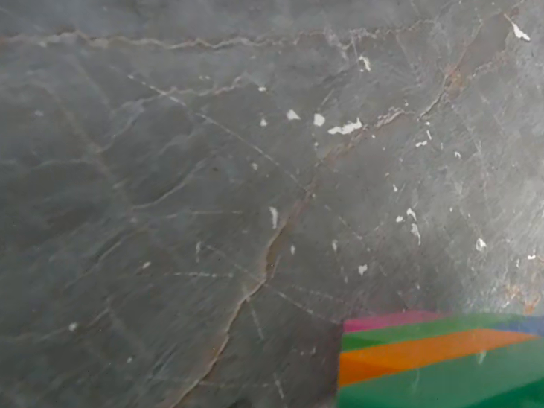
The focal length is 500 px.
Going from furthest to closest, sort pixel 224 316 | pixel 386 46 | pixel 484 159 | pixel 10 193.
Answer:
pixel 484 159
pixel 386 46
pixel 224 316
pixel 10 193

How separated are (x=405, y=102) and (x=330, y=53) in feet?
0.115

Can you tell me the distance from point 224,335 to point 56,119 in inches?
2.28

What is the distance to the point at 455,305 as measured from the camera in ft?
0.589

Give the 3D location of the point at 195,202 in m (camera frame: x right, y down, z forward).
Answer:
(-0.016, -0.001, 0.131)

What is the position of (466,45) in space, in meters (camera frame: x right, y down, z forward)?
(0.080, -0.061, 0.190)

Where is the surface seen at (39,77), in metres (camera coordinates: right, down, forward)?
(-0.044, -0.025, 0.116)

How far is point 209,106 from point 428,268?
9.1 cm

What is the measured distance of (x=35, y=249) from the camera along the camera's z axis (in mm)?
116

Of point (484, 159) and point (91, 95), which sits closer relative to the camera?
point (91, 95)

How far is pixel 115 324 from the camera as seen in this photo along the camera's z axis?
0.402ft

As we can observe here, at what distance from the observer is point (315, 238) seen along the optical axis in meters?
0.148

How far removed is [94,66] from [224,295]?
57mm

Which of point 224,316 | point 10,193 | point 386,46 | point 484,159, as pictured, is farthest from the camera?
point 484,159

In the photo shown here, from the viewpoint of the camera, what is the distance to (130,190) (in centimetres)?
12.4

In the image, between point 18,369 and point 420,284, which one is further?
point 420,284

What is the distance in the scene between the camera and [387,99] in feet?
0.543

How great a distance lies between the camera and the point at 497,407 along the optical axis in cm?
7.0

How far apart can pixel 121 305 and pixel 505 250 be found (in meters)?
0.148

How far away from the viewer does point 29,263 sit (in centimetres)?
11.5

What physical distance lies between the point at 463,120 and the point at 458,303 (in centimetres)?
6.6

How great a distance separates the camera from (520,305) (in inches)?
7.97

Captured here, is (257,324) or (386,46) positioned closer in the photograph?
(257,324)
